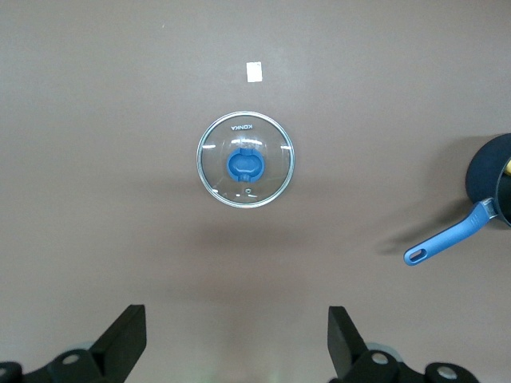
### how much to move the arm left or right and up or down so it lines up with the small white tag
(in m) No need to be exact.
0.00m to the right, then 0.24m up

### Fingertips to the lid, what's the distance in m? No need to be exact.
0.36m

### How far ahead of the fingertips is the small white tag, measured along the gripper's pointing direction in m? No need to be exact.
0.37m

